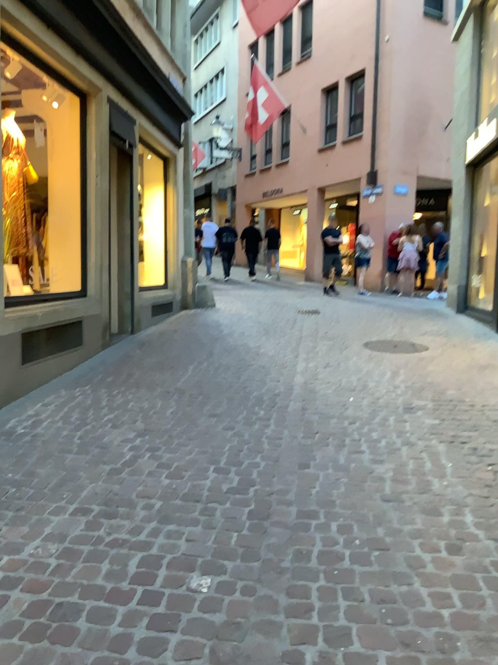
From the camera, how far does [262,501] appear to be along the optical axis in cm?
257

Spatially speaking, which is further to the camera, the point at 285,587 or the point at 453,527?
the point at 453,527

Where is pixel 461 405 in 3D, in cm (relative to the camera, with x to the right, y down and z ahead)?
(152, 57, 392)

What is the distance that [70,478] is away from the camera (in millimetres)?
2748

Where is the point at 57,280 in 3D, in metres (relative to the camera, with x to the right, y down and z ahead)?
(-1.68, -0.39, 4.87)

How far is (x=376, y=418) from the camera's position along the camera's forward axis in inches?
145

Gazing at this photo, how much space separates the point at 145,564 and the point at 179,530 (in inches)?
10.3

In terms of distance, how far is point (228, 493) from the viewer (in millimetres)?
2639

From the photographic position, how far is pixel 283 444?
3.27 metres

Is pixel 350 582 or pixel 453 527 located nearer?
pixel 350 582

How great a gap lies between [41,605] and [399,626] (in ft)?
3.82

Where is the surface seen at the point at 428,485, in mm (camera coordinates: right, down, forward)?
(880, 784, 2703)

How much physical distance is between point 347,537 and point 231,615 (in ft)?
2.11

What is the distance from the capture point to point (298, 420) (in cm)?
366

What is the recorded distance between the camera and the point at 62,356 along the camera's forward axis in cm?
475

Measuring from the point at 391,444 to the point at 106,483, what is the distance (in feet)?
5.34

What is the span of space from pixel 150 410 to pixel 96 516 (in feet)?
4.75

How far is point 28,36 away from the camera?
398cm

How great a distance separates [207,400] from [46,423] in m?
1.14

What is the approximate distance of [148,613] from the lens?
181 centimetres
